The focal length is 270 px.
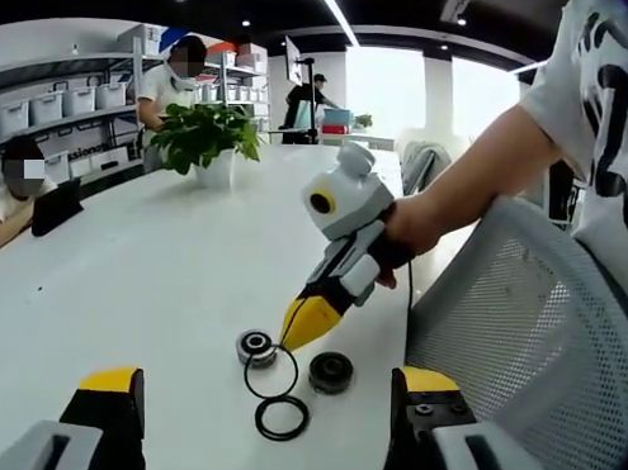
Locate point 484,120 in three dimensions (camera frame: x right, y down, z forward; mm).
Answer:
(3525, -2329, 4302)

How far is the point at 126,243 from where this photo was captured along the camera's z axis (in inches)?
18.58

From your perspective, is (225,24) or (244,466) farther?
(225,24)

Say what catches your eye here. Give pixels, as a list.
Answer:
- thin rubber ring (269, 373)

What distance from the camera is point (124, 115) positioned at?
2.165 metres

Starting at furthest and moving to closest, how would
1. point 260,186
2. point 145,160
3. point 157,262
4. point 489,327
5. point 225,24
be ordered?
point 225,24 → point 145,160 → point 260,186 → point 157,262 → point 489,327

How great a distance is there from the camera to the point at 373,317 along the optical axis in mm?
321

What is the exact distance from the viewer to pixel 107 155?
1.908 m

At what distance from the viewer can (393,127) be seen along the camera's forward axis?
497.4 cm

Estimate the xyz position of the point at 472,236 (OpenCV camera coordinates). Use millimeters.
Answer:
(188, -1, 277)

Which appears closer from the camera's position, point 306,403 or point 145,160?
point 306,403

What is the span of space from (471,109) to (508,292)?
579.0 cm

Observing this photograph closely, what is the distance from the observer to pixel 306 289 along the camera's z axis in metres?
0.245

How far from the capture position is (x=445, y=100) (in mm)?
4502

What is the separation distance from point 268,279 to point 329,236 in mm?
146

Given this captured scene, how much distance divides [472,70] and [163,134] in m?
5.956

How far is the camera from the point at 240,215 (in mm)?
610

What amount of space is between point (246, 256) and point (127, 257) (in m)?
0.240
